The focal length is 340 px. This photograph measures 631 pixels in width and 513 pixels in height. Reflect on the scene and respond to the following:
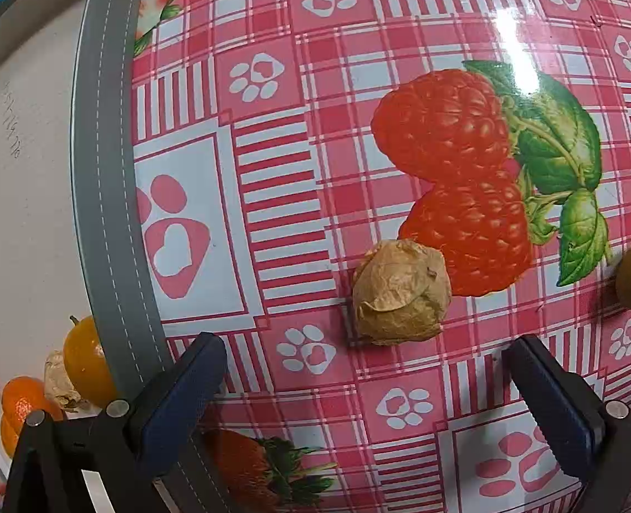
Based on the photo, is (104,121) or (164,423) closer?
(164,423)

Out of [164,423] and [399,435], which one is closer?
[164,423]

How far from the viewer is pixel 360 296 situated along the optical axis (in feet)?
0.299

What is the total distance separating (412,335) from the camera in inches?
3.48

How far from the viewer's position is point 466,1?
0.090m

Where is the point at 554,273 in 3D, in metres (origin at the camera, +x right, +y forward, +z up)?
(0.083, 0.098, -0.007)

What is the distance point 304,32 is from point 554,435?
0.489 ft

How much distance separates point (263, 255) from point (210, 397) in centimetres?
5.1

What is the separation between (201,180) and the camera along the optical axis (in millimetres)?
112

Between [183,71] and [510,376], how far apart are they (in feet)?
0.546

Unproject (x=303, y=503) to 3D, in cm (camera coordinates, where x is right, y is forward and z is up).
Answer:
(-1.0, 12.5, -11.1)

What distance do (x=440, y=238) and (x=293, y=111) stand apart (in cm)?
6.3

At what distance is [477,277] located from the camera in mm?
103

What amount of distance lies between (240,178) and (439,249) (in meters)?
0.069

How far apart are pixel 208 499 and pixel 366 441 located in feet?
0.233

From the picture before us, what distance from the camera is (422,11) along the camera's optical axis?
9.4cm

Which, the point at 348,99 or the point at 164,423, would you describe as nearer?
the point at 164,423

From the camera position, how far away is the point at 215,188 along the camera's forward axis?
4.39 inches

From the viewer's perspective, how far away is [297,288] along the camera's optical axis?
11.1 centimetres

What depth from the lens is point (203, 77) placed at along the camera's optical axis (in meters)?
0.108

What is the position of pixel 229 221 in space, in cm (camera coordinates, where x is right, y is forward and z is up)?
(-2.9, 11.2, 1.1)
